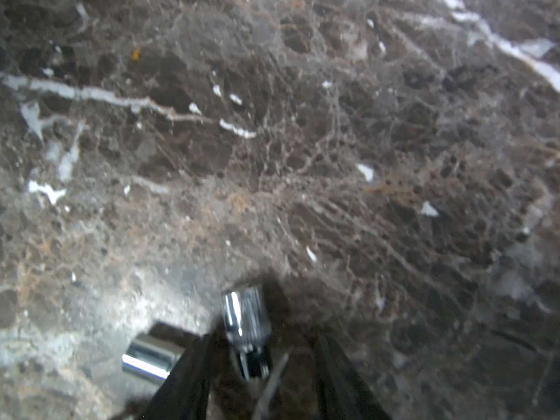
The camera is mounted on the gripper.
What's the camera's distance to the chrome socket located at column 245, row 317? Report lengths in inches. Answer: 3.5
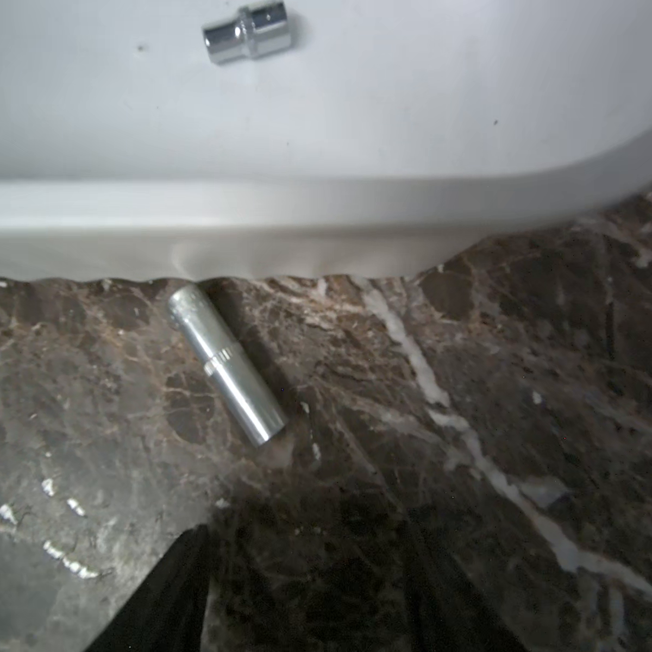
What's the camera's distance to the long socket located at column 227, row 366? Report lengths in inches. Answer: 4.0
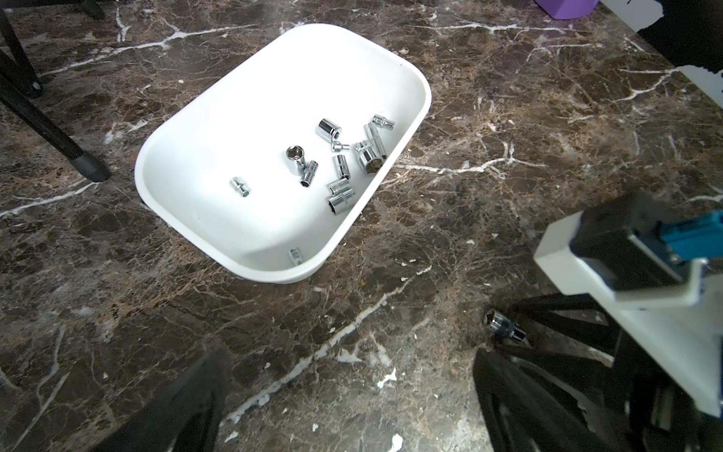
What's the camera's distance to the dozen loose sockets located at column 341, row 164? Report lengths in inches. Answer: 10.5
